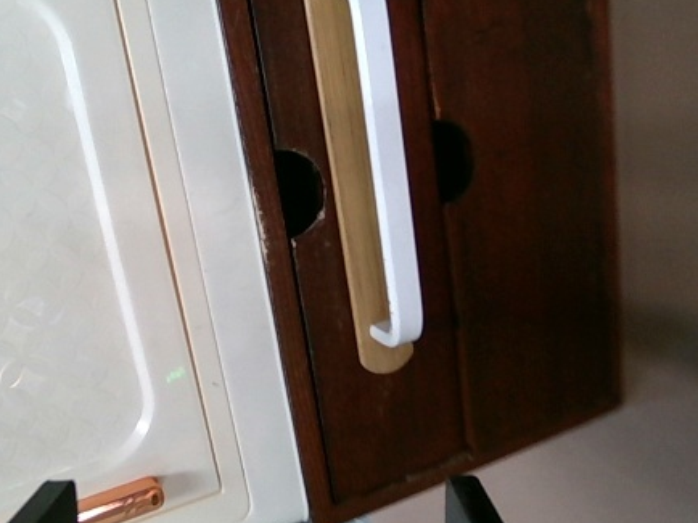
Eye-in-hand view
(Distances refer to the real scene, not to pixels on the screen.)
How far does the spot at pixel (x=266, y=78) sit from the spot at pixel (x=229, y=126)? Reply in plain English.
The segment joining the spot at pixel (x=229, y=126) and the spot at pixel (x=266, y=78) has a length of 0.026 meters.
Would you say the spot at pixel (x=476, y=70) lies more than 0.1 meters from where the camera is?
Yes
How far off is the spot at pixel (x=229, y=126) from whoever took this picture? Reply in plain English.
Seen from the camera, the spot at pixel (x=229, y=126) lies at a depth of 0.263 meters.
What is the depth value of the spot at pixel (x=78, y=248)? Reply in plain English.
From the viewpoint of this photo, the spot at pixel (x=78, y=248) is 0.248 meters away.
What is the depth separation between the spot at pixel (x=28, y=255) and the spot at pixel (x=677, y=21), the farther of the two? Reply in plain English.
Along the optical axis, the spot at pixel (x=677, y=21) is offset behind the spot at pixel (x=28, y=255) by 0.058 meters.
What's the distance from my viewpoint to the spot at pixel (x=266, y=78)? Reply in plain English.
In camera coordinates, the spot at pixel (x=266, y=78) has a depth of 0.265 meters.
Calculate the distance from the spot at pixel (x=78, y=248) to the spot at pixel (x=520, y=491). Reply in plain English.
Measured point to point, the spot at pixel (x=78, y=248) and the spot at pixel (x=520, y=491) are 0.423 meters apart.
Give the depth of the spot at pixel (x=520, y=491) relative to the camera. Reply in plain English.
The camera is separated from the spot at pixel (x=520, y=491) by 0.526 meters.
